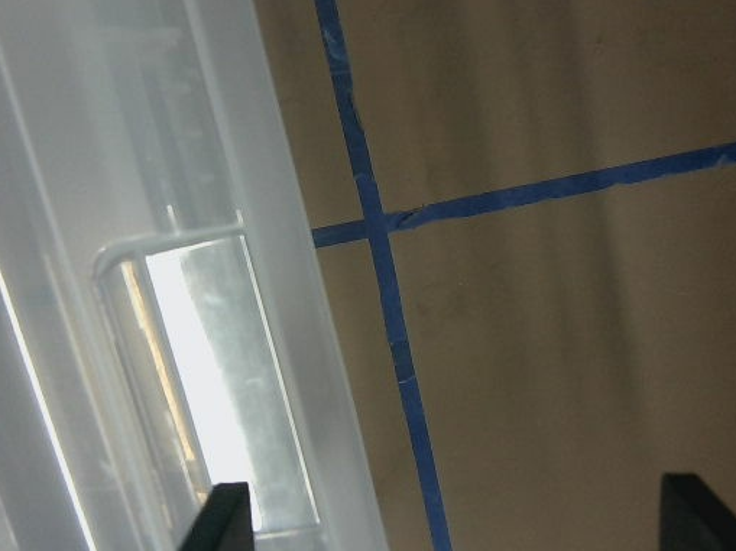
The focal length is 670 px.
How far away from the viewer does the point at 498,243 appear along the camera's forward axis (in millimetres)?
340

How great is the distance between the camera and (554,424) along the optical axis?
362 mm

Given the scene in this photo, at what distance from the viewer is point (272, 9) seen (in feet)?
1.042

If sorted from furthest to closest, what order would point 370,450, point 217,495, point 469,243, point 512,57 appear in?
point 370,450, point 469,243, point 512,57, point 217,495

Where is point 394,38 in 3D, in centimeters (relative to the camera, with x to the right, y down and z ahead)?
(1.2, -11.4, 31.8)

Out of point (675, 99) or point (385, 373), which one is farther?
point (385, 373)

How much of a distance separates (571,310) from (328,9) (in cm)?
19.3

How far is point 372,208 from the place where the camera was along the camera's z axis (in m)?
0.338

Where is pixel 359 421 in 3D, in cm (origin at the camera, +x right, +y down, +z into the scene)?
(-0.5, 7.9, 36.6)

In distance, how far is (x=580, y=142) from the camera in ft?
1.068

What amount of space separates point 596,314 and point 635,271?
3.0 cm

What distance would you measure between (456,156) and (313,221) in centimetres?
7.9

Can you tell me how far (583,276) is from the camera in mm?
342

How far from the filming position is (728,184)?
1.072 ft

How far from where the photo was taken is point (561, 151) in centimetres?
32.7

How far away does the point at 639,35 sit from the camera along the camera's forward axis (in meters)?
0.312

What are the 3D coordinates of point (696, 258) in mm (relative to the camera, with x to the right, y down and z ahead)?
(168, -9, 336)

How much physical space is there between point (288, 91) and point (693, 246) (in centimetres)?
21.8

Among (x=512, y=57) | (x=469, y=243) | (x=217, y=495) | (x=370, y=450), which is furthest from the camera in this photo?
(x=370, y=450)

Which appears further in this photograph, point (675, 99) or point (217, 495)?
point (675, 99)

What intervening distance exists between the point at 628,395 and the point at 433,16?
22.0cm

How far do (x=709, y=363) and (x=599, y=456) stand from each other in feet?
0.252

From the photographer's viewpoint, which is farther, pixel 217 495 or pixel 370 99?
pixel 370 99
